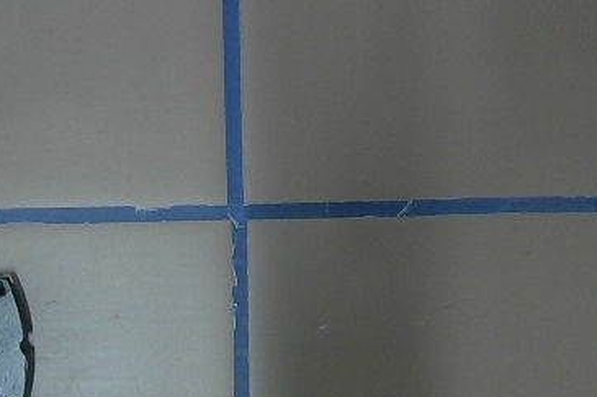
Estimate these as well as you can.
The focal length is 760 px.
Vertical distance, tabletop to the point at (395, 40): 0.0 cm
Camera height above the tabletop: 47.0 cm
